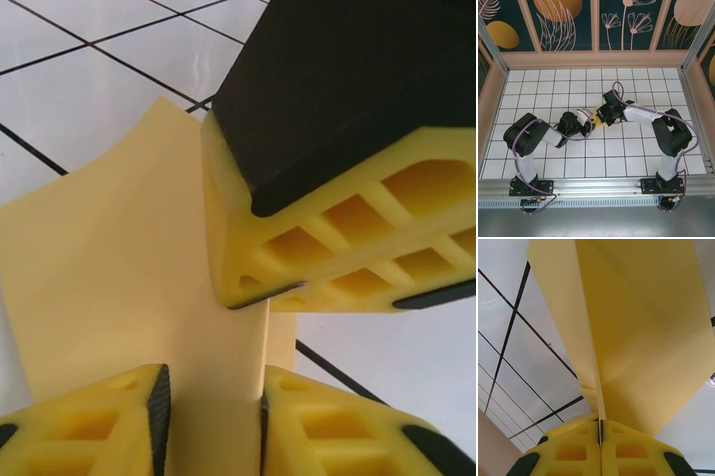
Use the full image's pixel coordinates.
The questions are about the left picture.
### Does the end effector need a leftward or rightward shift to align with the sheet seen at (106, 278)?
left

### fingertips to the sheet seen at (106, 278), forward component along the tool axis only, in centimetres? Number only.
5.6

